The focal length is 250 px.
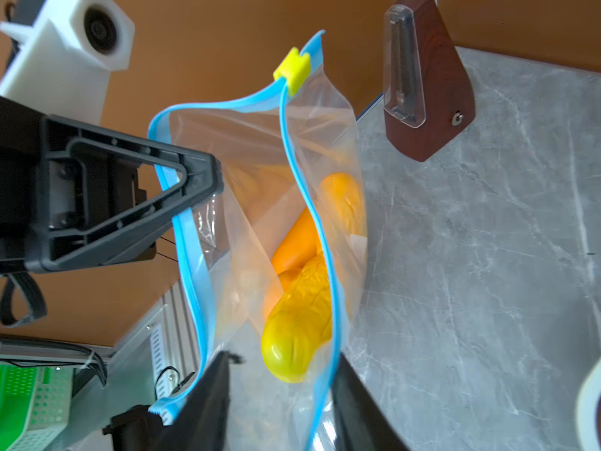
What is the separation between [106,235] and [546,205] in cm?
43.8

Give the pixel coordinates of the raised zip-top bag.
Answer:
[316,128]

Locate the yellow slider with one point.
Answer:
(292, 70)

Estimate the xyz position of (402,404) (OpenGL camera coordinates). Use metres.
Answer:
(0.118, -0.196, -0.312)

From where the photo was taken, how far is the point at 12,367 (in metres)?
0.495

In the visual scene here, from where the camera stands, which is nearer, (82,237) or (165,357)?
(82,237)

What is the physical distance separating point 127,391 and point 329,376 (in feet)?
2.224

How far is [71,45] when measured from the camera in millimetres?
118

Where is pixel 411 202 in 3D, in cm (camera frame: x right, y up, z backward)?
(16.9, 3.4, -40.7)

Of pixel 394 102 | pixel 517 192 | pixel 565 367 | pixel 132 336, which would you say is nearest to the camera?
pixel 565 367

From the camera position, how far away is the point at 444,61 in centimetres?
33.0

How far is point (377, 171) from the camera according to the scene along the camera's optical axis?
0.458m

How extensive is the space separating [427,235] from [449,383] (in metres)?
0.169

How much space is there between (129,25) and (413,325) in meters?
0.390

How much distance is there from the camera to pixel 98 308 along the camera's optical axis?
54.1 centimetres

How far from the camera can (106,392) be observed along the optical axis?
1.878 ft

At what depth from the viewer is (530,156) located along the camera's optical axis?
35.5 cm

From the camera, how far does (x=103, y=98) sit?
143 millimetres

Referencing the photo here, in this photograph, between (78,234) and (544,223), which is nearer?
(78,234)
